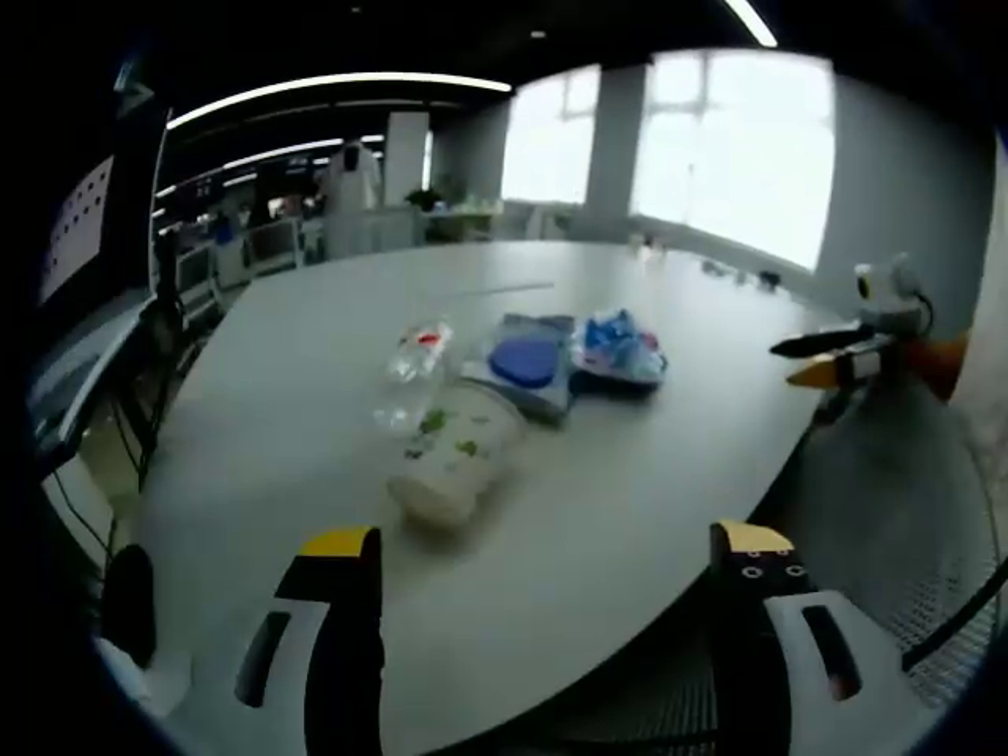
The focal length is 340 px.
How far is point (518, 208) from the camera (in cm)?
294.2
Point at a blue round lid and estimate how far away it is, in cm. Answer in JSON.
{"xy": [523, 361], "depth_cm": 37.6}
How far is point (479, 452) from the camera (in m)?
0.195
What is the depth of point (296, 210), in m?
2.215
